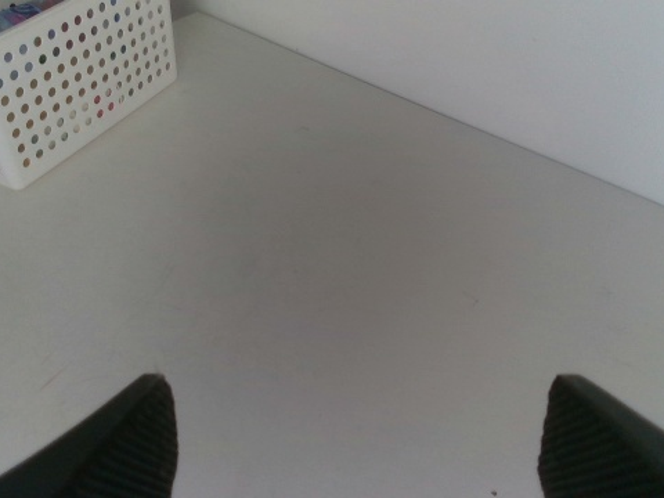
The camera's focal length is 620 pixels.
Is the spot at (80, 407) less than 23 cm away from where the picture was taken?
no
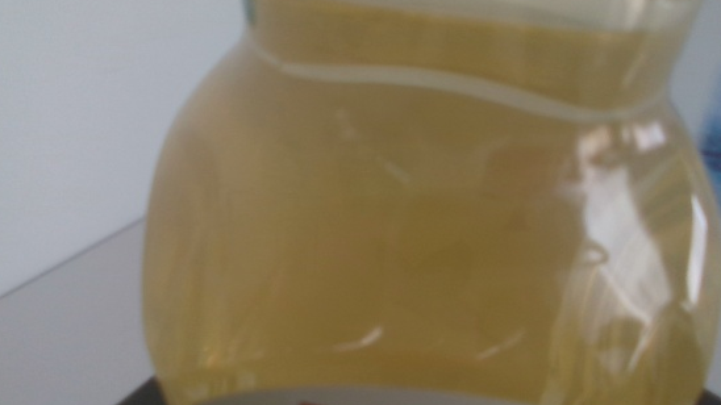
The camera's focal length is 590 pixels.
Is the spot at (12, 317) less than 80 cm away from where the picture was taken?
yes
